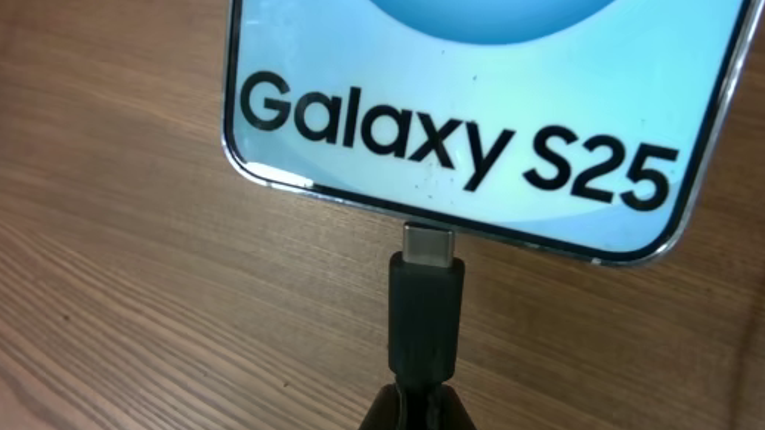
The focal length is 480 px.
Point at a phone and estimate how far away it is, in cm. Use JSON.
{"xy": [491, 101], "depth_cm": 6.8}
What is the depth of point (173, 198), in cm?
37.0
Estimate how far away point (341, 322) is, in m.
0.314
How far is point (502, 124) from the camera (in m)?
0.068
